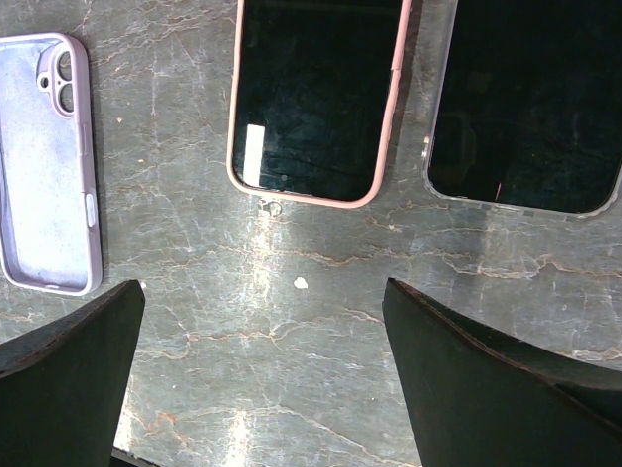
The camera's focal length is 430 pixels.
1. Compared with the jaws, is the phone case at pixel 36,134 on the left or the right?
Left.
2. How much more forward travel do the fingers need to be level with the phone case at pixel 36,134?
Approx. 13.5 cm.
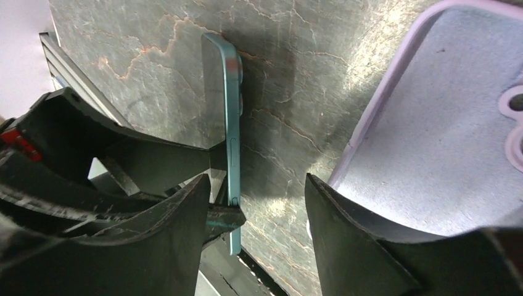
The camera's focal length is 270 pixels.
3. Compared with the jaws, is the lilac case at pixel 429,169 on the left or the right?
Right.
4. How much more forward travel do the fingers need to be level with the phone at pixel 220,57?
Approx. 5.1 cm.
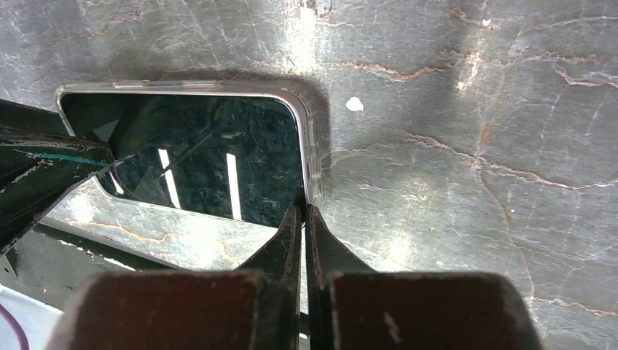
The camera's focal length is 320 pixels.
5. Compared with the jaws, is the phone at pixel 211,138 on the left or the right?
Left.
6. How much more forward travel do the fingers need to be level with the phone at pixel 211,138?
Approx. 2.8 cm.
